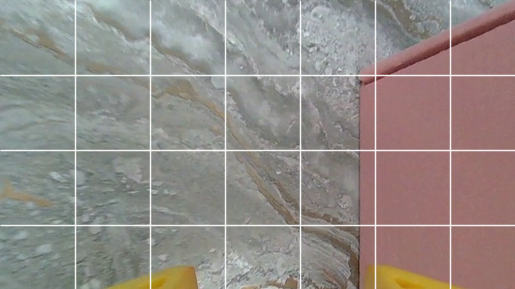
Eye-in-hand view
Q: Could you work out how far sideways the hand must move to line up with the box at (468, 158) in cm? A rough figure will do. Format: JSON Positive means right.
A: {"right_cm": 6}
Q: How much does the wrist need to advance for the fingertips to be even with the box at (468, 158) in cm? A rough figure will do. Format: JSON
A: {"answer_cm": 3}
